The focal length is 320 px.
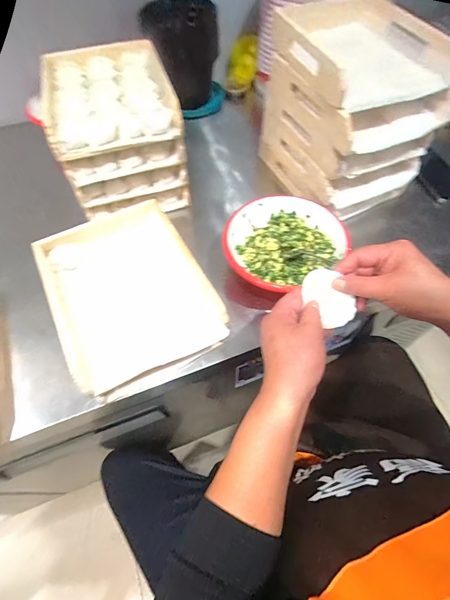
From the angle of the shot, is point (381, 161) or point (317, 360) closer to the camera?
point (317, 360)

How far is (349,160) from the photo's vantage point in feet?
1.629

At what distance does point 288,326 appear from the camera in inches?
13.70

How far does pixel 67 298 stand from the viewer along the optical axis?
48.7cm

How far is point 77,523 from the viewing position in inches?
40.10

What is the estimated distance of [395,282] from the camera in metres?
0.349

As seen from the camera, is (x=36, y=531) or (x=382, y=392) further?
(x=36, y=531)

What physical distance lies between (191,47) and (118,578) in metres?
1.459

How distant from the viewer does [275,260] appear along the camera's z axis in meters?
0.503

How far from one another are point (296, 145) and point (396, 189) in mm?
207

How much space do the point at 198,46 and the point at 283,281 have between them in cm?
60.6

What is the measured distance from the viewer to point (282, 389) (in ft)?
1.031

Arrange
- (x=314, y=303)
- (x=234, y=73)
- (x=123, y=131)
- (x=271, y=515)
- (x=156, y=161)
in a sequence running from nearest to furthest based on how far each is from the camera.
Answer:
(x=271, y=515) → (x=314, y=303) → (x=123, y=131) → (x=156, y=161) → (x=234, y=73)

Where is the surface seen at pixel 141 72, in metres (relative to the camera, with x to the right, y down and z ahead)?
(-0.147, -0.400, 0.558)

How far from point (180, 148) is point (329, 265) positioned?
12.43 inches

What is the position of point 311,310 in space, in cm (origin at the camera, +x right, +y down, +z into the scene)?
(10.2, 1.3, 37.3)

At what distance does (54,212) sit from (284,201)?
0.495 m

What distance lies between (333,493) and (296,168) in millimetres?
542

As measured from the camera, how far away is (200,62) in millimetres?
749

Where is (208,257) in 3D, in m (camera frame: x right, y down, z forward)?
(-0.034, -0.088, 0.658)

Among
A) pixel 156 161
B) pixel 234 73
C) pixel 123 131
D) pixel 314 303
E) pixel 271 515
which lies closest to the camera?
pixel 271 515

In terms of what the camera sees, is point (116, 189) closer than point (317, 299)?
No

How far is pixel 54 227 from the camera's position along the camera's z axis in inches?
27.69
